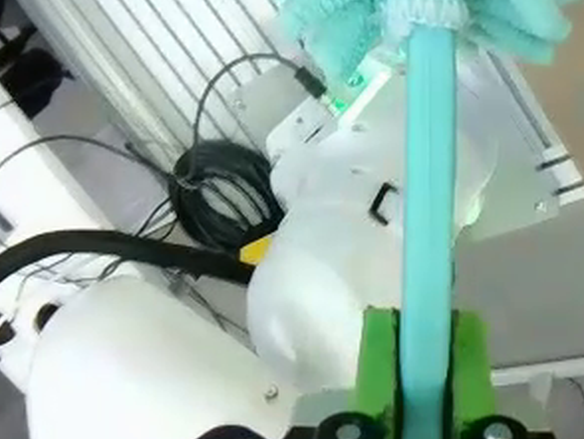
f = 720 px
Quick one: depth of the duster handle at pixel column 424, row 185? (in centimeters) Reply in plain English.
The z-distance from the camera to the duster handle at pixel column 424, row 185 is 12.4 cm.
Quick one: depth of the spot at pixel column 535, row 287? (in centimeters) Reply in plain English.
The z-distance from the camera to the spot at pixel column 535, row 287 is 169.5 cm.
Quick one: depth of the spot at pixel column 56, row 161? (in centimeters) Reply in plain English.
The z-distance from the camera to the spot at pixel column 56, row 161 is 74.2 cm.
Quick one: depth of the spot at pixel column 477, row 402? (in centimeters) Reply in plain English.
The z-distance from the camera to the spot at pixel column 477, row 402 is 11.5 cm.
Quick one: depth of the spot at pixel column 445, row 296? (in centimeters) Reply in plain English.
The z-distance from the camera to the spot at pixel column 445, row 296 is 12.4 cm.
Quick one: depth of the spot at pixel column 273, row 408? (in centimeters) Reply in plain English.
The z-distance from the camera to the spot at pixel column 273, row 408 is 37.3 cm.
